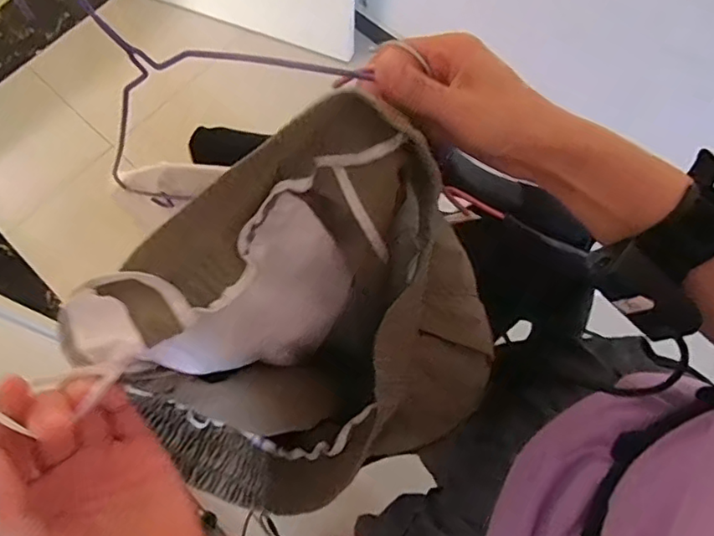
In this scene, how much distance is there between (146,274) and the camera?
0.29 metres

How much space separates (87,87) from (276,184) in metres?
1.79

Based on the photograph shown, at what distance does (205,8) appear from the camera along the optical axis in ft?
6.00

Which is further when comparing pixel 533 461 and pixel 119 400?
pixel 533 461

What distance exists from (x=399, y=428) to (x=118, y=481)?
23.6cm

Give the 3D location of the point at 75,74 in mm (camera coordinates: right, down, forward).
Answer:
(-931, -641, 1814)

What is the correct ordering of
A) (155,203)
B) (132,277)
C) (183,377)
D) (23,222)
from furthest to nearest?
(23,222) → (155,203) → (183,377) → (132,277)

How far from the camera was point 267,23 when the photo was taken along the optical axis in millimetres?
1803

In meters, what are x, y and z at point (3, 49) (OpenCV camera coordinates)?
(-1.211, -0.747, 1.860)

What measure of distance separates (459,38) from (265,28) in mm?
1648

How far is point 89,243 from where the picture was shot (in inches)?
64.12

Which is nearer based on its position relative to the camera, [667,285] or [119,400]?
[119,400]

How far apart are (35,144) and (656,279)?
192.0 cm

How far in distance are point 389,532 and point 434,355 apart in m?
0.56

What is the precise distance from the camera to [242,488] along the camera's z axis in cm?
42.5

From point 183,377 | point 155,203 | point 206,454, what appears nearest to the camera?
point 183,377

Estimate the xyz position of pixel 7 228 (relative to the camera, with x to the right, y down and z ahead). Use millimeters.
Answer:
(-1044, -118, 1648)

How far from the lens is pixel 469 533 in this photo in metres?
0.43

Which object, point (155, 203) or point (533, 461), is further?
point (155, 203)

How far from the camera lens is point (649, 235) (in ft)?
1.15

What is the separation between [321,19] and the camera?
1.74 metres

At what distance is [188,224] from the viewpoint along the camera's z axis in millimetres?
302

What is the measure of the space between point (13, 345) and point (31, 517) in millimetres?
735
